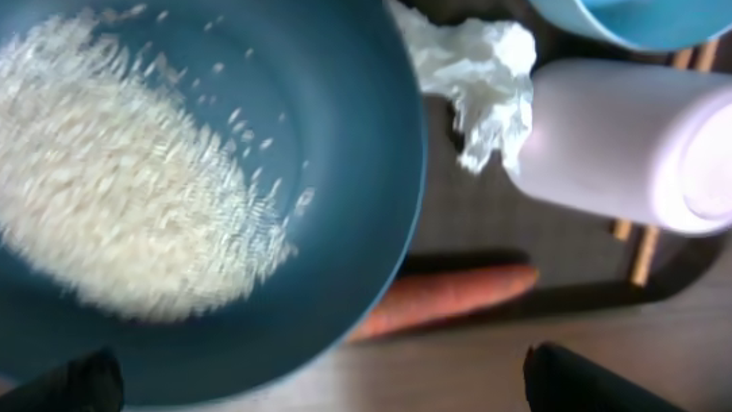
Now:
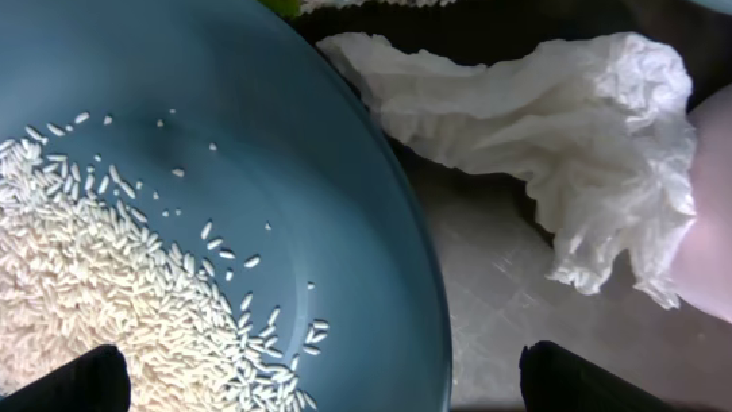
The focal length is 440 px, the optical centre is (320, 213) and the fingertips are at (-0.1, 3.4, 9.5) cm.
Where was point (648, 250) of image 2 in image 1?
[510, 144]
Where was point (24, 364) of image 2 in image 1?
[54, 218]
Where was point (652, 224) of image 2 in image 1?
[513, 130]
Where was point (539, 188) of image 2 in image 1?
[462, 103]
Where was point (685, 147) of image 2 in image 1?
[532, 89]
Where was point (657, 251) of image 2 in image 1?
[513, 145]
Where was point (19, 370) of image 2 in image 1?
[45, 225]
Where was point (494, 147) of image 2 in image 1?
[443, 76]
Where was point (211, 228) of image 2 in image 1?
[238, 114]
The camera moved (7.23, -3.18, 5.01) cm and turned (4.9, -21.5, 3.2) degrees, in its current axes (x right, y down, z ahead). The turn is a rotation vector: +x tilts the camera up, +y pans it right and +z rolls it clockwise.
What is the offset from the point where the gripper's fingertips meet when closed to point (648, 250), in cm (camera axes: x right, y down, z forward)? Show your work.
Same point in image 1: (510, 144)
Lens distortion: small
Corrected for the turn = (510, 144) rotated by (-4.9, 21.5, -3.2) degrees = (748, 149)
Shift in y = 149 - 250 = -101 px
Pixels from centre = 149 - 213 = -64 px
Depth = (focal length · move down - pixels from centre · move ahead) / shift = (440 · (-3.18) - (-64) · 5.01) / (-101) = (-1399.2 - (-320.64)) / (-101) = -1078.56 / (-101) = 10.7 cm
Right of the camera = (x - centre x) · depth / focal length = (648 - 320) · 10.7 / 440 = 8.0 cm
Down from the camera = (y - centre y) · depth / focal length = (250 - 213) · 10.7 / 440 = 0.9 cm
Offset = (right, down, depth) - fingertips = (8.0, 0.9, 10.7) - (-0.1, 3.4, 9.5) = (8.1, -2.5, 1.2) cm
Between the fingers? no
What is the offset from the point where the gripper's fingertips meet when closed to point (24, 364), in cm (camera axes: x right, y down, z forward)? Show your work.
Same point in image 1: (54, 218)
Lens distortion: small
Corrected for the turn = (54, 218) rotated by (-4.9, 21.5, -3.2) degrees = (246, 262)
Shift in x = 246 - 24 = 222 px
Pixels from centre = 246 - 320 = -74 px
Depth = (focal length · move right - pixels from centre · move ahead) / shift = (440 · 7.23 - (-74) · 5.01) / 222 = (3181.2 - (-370.74)) / 222 = 3551.94 / 222 = 16.0 cm
Right of the camera = (x - centre x) · depth / focal length = (24 - 320) · 16.0 / 440 = -10.8 cm
Down from the camera = (y - centre y) · depth / focal length = (364 - 213) · 16.0 / 440 = 5.5 cm
Offset = (right, down, depth) - fingertips = (-10.8, 5.5, 16.0) - (-0.1, 3.4, 9.5) = (-10.7, 2.1, 6.5) cm
Between the fingers? no
